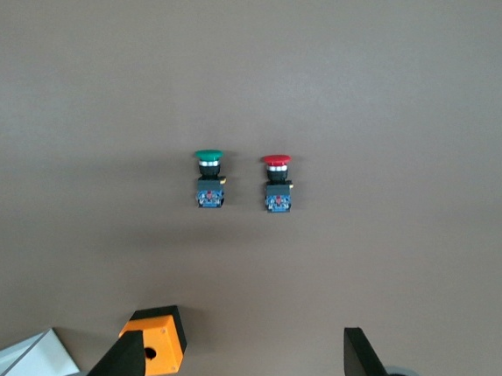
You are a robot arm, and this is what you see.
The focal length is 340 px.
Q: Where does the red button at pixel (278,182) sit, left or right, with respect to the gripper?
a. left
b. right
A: b
